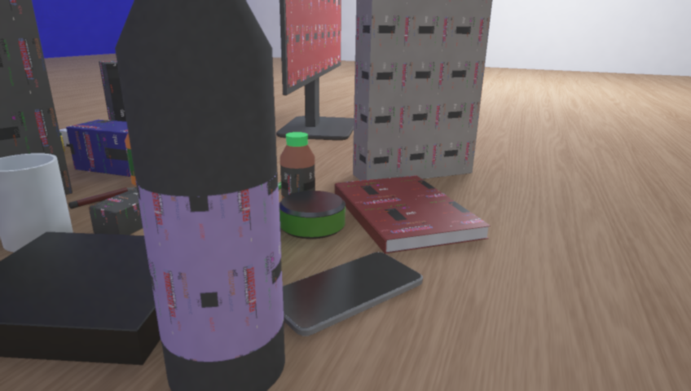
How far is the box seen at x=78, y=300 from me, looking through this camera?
Approximately 37.1 centimeters.

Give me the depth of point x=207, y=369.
About 29.8 centimeters.

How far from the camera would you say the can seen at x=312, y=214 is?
I'd estimate 54.2 centimeters.

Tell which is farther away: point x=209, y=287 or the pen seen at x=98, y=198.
The pen seen at x=98, y=198 sits farther back.

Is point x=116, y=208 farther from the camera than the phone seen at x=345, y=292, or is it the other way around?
Point x=116, y=208 is farther.

